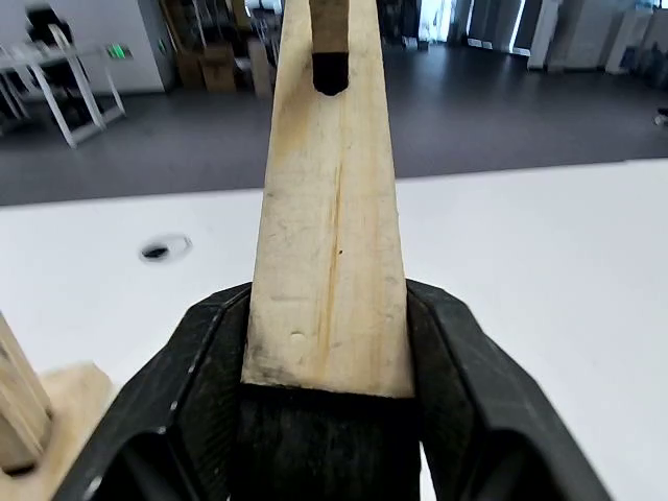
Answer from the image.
Seen from the camera, the spot at (288, 104) lies at a depth of eleven centimetres.
Seen from the camera, the spot at (165, 254) lies at a depth of thirty-seven centimetres.
Seen from the camera, the spot at (372, 252) lies at a depth of nine centimetres.
Seen from the camera, the spot at (356, 138) lies at a depth of ten centimetres.
Seen from the camera, the spot at (301, 437) lies at a depth of seven centimetres.
Seen from the camera, the spot at (302, 99) lies at a depth of eleven centimetres.
